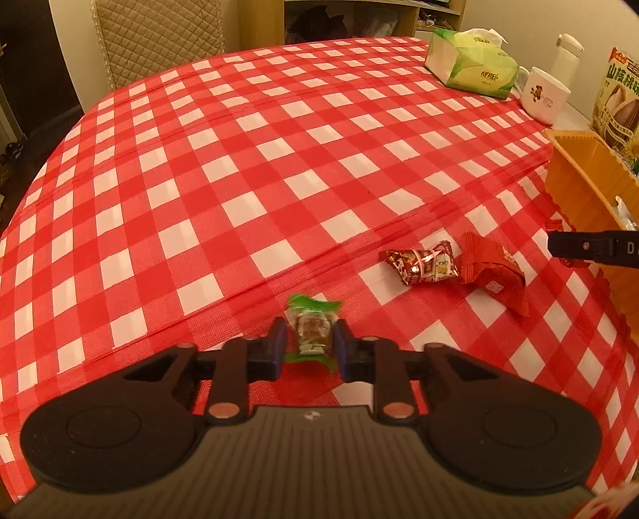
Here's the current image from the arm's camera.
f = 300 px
Query: At which pixel can you see a brown-red candy, and how far away, in cm?
Result: [423, 262], 18.4 cm
Query: Give the pixel coordinates of the green-wrapped candy.
Result: [312, 329]
